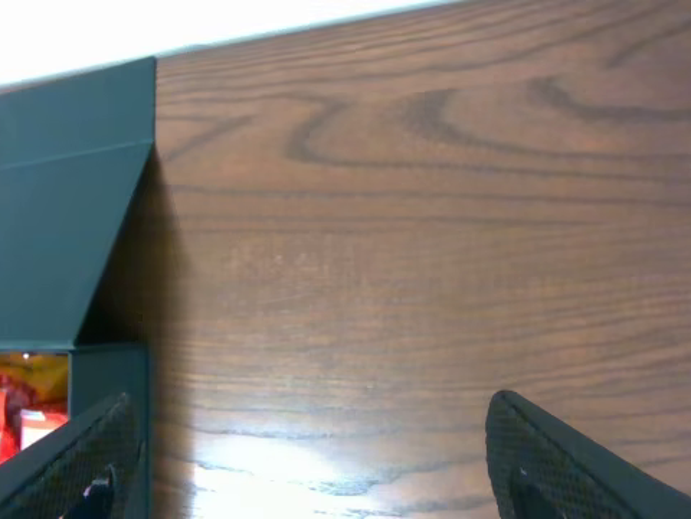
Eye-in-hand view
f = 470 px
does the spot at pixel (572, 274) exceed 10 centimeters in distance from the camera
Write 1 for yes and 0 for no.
1
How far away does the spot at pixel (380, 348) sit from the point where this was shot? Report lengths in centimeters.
Estimated at 31.7 centimeters.
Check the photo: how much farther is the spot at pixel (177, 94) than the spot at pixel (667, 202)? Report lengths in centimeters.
Just about 9.0 centimeters.
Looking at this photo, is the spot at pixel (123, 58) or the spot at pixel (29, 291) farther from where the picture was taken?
the spot at pixel (123, 58)
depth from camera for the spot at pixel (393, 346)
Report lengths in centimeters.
Looks like 31.5 centimeters.
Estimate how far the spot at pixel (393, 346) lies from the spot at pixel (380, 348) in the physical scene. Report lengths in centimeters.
I get 0.9 centimeters.
